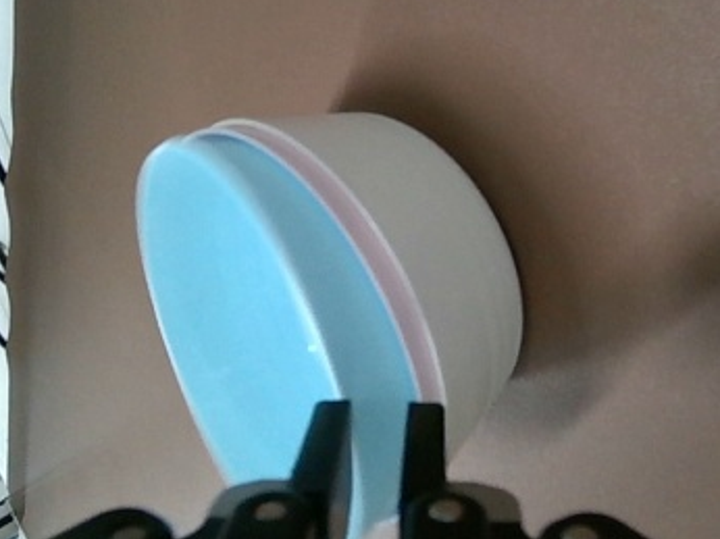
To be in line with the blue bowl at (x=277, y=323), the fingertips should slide 1.6 in to the left.
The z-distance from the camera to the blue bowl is 10.7 in.
